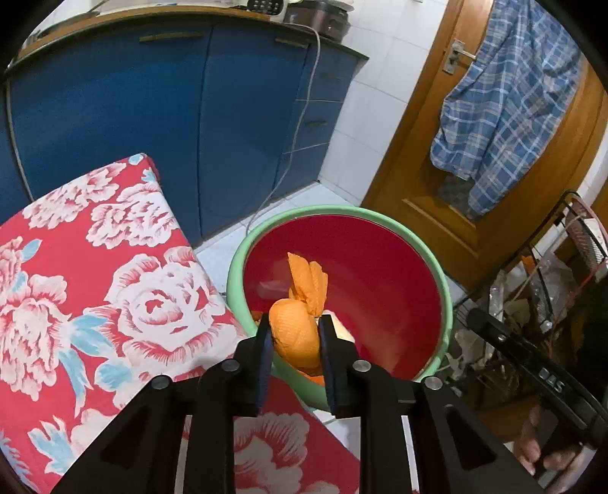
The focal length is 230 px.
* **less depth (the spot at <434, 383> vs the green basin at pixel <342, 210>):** spot at <434, 383>
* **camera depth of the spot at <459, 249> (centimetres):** 96.5
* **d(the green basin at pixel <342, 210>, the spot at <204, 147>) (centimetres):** 48.7
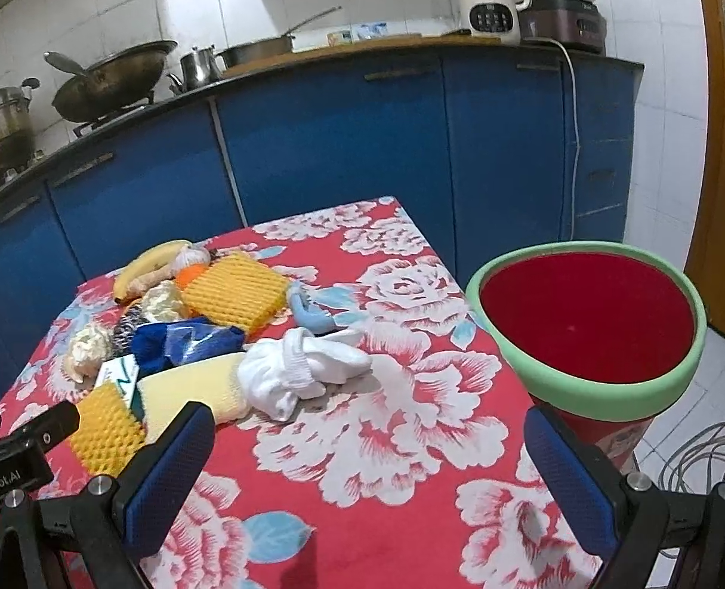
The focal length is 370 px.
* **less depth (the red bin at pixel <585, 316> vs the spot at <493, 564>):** spot at <493, 564>
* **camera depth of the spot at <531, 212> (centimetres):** 91.2
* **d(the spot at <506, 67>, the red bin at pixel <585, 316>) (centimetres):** 62.6
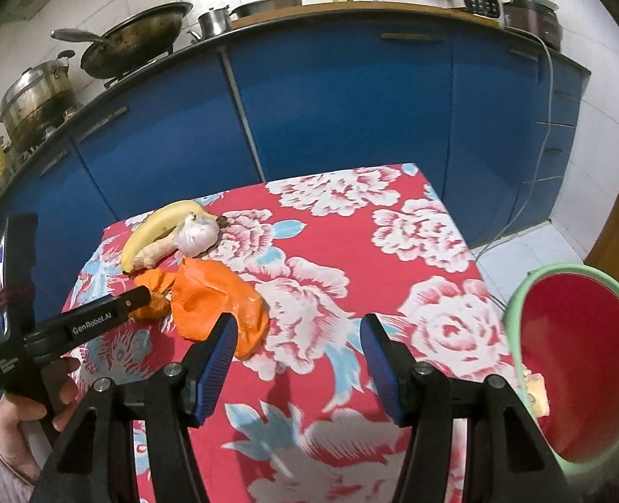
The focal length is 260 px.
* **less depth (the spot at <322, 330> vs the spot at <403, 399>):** spot at <403, 399>
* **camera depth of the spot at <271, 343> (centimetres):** 19.4
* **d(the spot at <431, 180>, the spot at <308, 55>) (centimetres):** 43.3
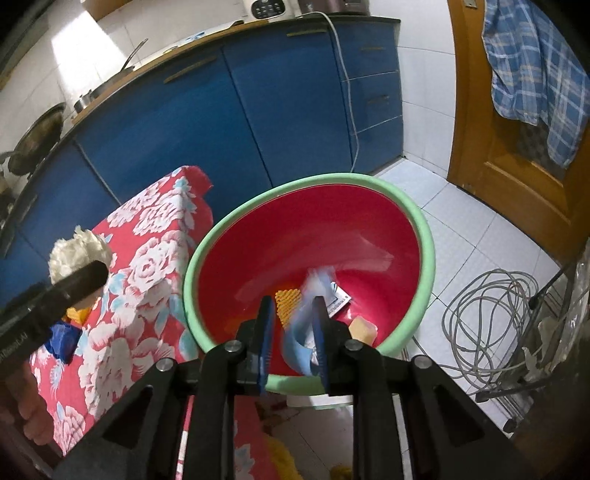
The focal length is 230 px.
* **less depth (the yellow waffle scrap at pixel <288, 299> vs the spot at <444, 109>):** yellow waffle scrap at pixel <288, 299>
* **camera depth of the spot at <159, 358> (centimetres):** 15.3
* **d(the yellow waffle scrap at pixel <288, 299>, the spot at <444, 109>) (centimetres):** 100.8
